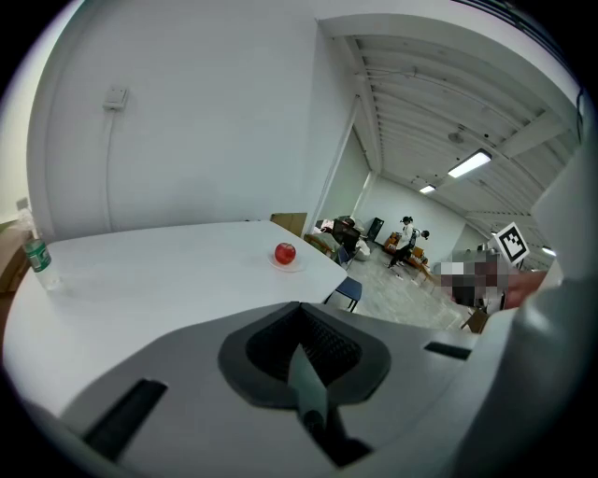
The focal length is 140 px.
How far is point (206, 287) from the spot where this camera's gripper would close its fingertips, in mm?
337

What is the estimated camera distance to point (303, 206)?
5.010 feet

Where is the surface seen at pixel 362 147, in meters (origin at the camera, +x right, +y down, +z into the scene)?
(1.445, -2.070, 2.793)

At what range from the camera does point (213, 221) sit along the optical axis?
2.429 ft

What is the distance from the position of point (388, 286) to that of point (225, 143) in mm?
3465

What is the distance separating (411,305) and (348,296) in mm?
2095

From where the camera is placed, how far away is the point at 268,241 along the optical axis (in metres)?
0.65

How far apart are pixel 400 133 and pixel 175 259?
3.45 meters

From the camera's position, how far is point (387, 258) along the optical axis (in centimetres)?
432.1

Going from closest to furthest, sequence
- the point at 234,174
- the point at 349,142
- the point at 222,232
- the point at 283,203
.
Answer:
1. the point at 222,232
2. the point at 234,174
3. the point at 283,203
4. the point at 349,142

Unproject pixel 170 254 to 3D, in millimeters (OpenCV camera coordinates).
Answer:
(-418, 57, 360)

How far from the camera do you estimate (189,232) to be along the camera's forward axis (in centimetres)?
49.9

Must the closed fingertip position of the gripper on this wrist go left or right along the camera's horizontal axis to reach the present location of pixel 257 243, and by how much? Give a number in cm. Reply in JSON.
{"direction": "left", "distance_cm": 19.5}

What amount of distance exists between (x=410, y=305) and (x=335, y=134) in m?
3.27

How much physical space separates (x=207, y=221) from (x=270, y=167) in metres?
0.54

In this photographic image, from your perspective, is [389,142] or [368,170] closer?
[389,142]

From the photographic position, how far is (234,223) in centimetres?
70.7

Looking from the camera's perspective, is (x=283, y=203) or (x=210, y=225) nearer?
(x=210, y=225)

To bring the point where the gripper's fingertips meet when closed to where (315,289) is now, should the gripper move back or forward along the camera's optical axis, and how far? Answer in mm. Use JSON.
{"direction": "forward", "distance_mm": 339}

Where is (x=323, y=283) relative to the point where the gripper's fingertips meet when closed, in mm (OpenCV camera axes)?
(79, 116, 384)

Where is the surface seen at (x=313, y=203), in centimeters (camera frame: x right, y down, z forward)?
(16.9, -41.8, 170.0)

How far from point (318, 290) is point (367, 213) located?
540.7 centimetres

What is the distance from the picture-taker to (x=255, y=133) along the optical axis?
0.68 m

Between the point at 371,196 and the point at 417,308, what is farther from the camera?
the point at 371,196

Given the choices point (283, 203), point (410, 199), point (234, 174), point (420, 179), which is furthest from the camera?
point (410, 199)

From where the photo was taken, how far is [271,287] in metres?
0.40

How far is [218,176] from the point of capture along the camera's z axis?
2.115ft
